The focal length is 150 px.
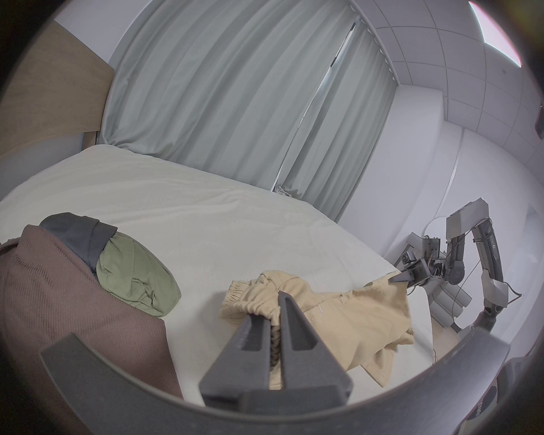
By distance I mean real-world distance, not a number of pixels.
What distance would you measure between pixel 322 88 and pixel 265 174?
39.26 inches

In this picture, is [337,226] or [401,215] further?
[401,215]

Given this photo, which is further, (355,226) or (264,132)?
(355,226)

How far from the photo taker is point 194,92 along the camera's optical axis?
679mm

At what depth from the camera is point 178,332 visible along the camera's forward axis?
0.447 ft

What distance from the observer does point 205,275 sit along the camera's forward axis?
24.3cm

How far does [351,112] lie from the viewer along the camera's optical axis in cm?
130.8

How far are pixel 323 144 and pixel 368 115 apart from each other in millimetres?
904

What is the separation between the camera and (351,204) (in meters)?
2.088

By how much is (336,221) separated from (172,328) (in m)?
2.372

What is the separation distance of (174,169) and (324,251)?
878 millimetres

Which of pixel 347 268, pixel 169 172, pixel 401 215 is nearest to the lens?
pixel 347 268

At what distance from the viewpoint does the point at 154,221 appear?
11.34 inches

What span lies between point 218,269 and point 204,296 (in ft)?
0.233

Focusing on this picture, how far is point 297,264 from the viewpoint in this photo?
16.11 inches

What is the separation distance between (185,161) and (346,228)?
2.227 m

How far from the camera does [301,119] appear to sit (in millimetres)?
1142

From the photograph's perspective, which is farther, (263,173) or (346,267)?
(263,173)

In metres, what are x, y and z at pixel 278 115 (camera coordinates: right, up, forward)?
(0.052, 0.818, 1.032)

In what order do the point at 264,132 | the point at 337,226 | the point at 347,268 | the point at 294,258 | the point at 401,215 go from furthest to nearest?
the point at 401,215 > the point at 337,226 > the point at 264,132 > the point at 347,268 > the point at 294,258

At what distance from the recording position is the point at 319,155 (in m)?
1.420

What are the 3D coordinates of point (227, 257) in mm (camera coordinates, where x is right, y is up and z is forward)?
(-97, -87, 314)

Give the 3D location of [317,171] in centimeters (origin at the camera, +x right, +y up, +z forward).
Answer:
(52.7, 53.4, 159.7)
